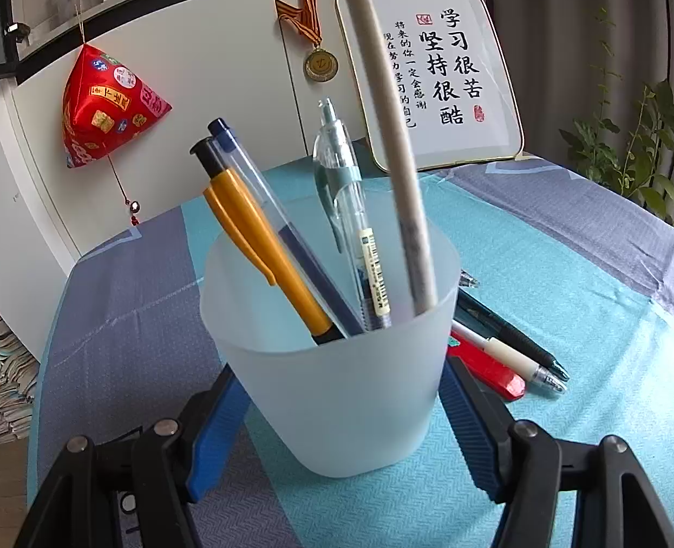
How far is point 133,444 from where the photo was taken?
0.209 ft

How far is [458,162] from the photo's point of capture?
0.337 meters

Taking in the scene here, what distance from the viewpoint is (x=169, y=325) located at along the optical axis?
0.216m

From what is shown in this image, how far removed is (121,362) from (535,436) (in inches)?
9.47

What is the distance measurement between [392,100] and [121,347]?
239 mm

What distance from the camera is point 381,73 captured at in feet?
0.216

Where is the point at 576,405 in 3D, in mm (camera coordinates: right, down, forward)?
(116, 64, 122)

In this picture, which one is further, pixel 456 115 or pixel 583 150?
pixel 583 150

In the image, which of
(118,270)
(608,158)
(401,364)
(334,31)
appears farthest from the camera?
(334,31)

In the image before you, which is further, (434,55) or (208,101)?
(208,101)

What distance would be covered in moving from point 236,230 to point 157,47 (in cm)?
54.6

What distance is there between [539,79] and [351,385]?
89.8cm

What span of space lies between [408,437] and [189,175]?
585 mm

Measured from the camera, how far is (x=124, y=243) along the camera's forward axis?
13.49 inches

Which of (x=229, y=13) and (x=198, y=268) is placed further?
(x=229, y=13)

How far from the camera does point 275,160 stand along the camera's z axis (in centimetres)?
61.2

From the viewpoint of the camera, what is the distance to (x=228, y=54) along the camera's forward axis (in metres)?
0.464

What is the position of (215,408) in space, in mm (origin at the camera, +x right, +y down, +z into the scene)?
(-35, 38, 84)

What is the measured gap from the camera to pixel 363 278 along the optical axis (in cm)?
10.8

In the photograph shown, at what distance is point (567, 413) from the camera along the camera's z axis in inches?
4.74

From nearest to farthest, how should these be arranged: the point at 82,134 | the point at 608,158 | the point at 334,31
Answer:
the point at 82,134 → the point at 608,158 → the point at 334,31

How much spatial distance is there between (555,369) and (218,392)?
0.153 meters

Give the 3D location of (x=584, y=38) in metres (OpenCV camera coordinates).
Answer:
(0.539, -0.524, 0.434)
